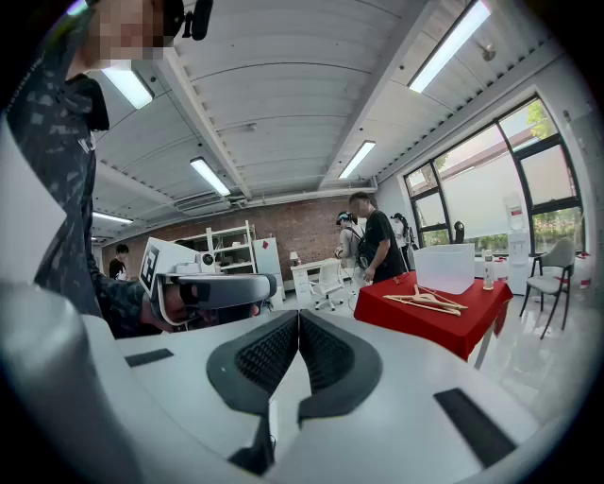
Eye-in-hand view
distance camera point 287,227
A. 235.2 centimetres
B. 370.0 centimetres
B.

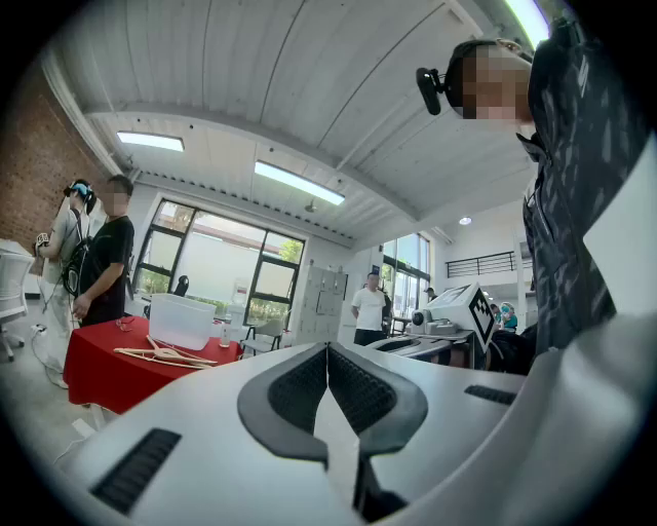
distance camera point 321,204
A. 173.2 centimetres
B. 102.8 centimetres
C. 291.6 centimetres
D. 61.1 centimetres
C.

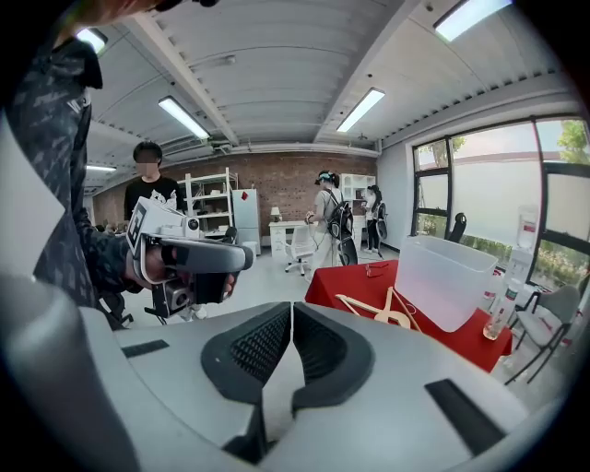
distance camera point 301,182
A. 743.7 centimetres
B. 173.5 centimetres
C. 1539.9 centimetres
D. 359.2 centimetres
D.

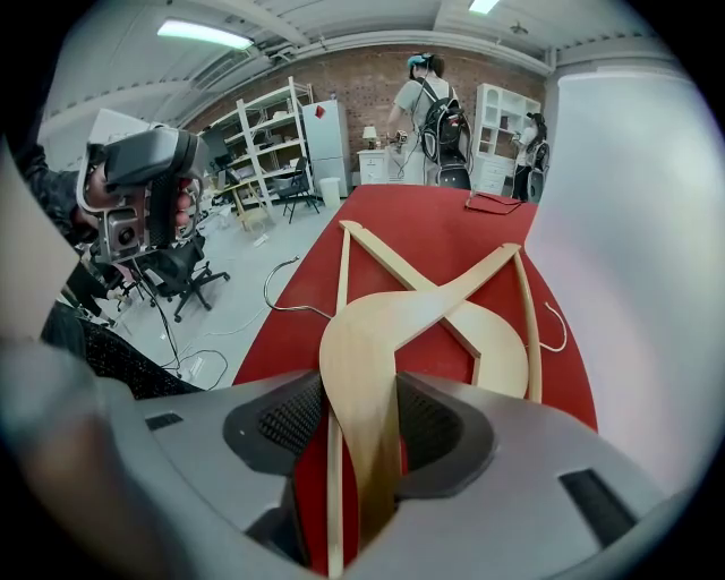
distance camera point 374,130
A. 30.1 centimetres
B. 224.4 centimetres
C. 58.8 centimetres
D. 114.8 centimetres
B.

